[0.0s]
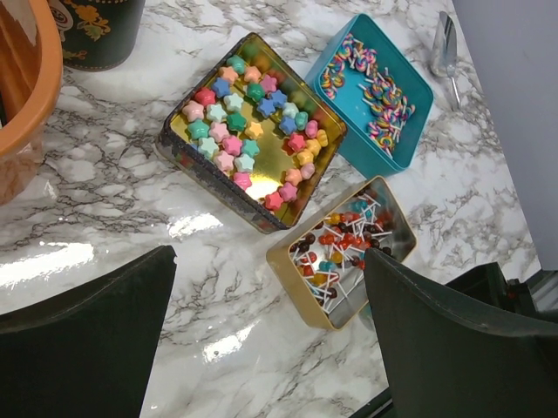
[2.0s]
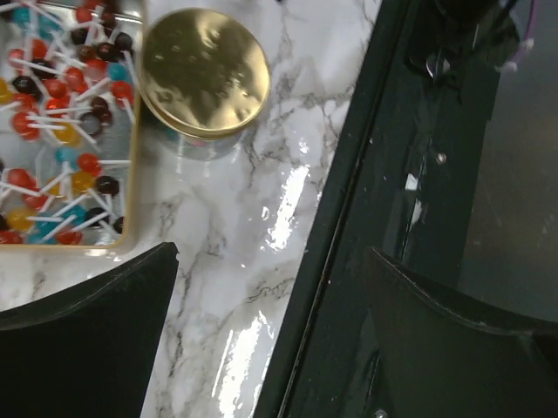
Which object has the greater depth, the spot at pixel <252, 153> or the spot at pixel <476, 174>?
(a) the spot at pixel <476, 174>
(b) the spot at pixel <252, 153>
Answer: a
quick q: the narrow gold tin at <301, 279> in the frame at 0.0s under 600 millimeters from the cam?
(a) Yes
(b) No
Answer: a
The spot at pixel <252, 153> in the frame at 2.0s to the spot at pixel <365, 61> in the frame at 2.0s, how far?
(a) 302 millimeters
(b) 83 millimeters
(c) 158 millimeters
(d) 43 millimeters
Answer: c
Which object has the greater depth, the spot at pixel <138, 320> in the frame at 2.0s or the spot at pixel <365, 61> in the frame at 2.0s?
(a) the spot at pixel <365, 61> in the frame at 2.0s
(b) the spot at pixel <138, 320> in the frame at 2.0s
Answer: a
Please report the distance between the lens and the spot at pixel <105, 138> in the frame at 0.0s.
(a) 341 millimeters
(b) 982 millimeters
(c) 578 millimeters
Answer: a
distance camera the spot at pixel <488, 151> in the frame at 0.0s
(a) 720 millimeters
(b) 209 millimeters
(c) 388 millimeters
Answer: a
